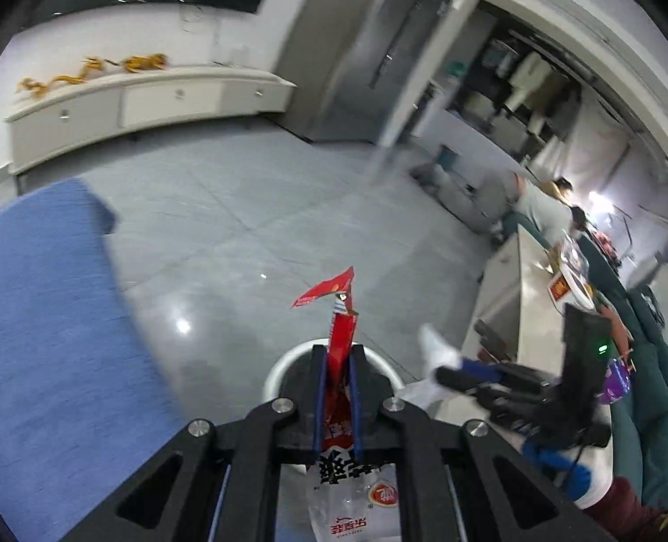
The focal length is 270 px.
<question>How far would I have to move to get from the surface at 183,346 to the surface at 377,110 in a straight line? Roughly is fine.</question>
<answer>Around 224 centimetres.</answer>
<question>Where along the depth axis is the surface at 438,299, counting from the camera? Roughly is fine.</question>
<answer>About 111 centimetres from the camera.</answer>
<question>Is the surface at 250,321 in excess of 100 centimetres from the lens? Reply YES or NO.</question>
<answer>NO</answer>
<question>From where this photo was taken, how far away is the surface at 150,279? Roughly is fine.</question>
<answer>It's 65 centimetres away.</answer>
